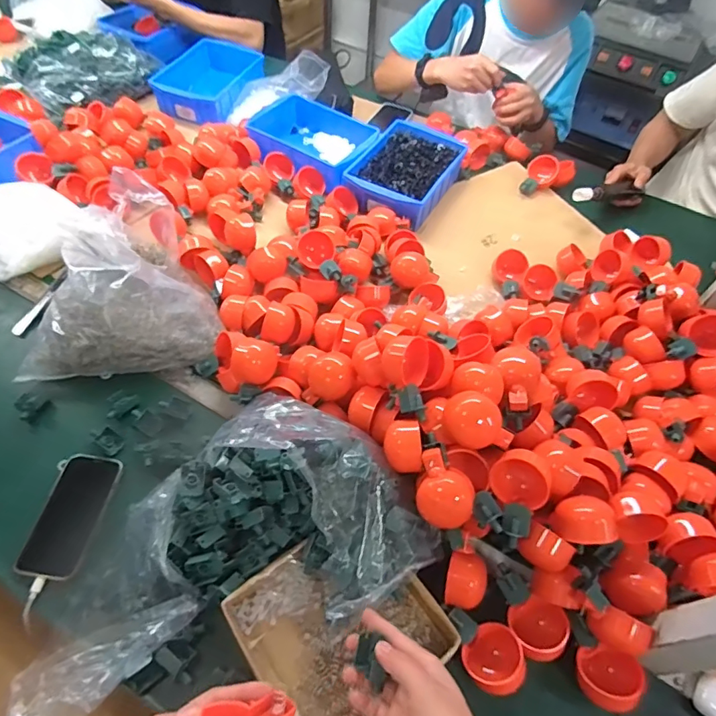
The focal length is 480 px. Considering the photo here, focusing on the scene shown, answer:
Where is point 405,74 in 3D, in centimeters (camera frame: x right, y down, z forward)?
(11.8, -71.1, 120.8)

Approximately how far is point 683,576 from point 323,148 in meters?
1.02

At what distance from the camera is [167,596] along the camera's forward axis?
52.6 cm

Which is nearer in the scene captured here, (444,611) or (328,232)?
(444,611)

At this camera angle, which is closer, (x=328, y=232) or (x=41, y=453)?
(x=41, y=453)

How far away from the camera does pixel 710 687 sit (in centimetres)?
53.0

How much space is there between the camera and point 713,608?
443 millimetres

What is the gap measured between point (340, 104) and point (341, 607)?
3.455 ft

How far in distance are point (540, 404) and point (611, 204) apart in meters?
0.66

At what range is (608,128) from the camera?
1753mm

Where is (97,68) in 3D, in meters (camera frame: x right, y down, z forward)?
(-0.585, -0.651, 1.084)

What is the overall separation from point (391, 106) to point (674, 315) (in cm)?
85.6

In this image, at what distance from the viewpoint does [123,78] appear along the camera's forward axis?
110.6 centimetres

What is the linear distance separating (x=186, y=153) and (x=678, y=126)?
1.11 metres

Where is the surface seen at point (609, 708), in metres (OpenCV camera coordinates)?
(0.260, 0.361, 0.497)

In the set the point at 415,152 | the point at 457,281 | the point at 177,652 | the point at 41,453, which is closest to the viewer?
the point at 177,652

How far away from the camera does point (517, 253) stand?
2.848 ft

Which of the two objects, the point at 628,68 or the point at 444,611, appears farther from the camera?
the point at 628,68

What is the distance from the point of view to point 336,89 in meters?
1.12

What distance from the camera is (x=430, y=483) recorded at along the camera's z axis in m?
0.53

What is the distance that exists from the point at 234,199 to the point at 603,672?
0.92 meters

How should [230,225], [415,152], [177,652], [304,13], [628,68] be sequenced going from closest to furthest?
1. [177,652]
2. [230,225]
3. [415,152]
4. [628,68]
5. [304,13]

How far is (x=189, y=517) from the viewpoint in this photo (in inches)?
21.91
